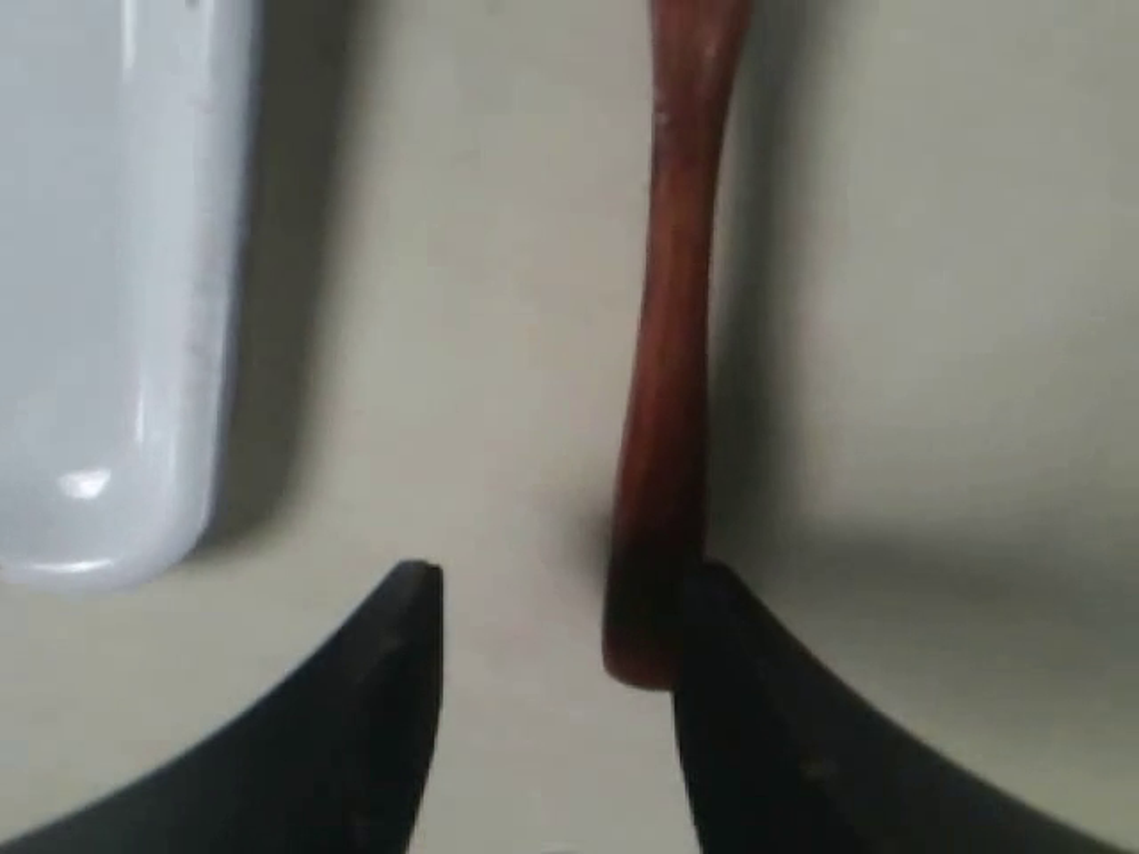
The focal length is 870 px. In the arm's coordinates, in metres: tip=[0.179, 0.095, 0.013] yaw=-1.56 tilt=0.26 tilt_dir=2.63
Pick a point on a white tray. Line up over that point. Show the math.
White tray: at (125, 267)
Where the gripper would land: (583, 502)
Error right in the picture ≈ -0.068 m
Error up in the picture ≈ 0.036 m
Picture right, in the arm's axes = (cos(yaw), sin(yaw)) = (cos(-1.56), sin(-1.56)) = (0.011, -1.000)
Picture up, in the arm's axes = (-sin(yaw), cos(yaw)) = (1.000, 0.011)
Move = error right × picture right + error up × picture up = -0.068 × (0.011, -1.000) + 0.036 × (1.000, 0.011) = (0.035, 0.068) m
New position = tip + move = (0.179, 0.095) + (0.035, 0.068) = (0.214, 0.163) m
Distance to move = √(0.035² + 0.068²) = 0.076 m
Already lined up (within 0.02 m)? 0.076 ≥ 0.02, so no
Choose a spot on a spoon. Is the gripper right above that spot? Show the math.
Spoon: at (668, 356)
Where the gripper would land: (583, 502)
Error right in the picture ≈ 0.010 m
Error up in the picture ≈ 0.033 m
Picture right, in the arm's axes = (cos(yaw), sin(yaw)) = (cos(-1.56), sin(-1.56)) = (0.011, -1.000)
Picture up, in the arm's axes = (-sin(yaw), cos(yaw)) = (1.000, 0.011)
Move = error right × picture right + error up × picture up = 0.010 × (0.011, -1.000) + 0.033 × (1.000, 0.011) = (0.033, -0.010) m
New position = tip + move = (0.179, 0.095) + (0.033, -0.010) = (0.212, 0.085) m
Distance to move = √(0.033² + (-0.010)²) = 0.034 m
Lined up (within 0.02 m)? 0.034 ≥ 0.02, so no
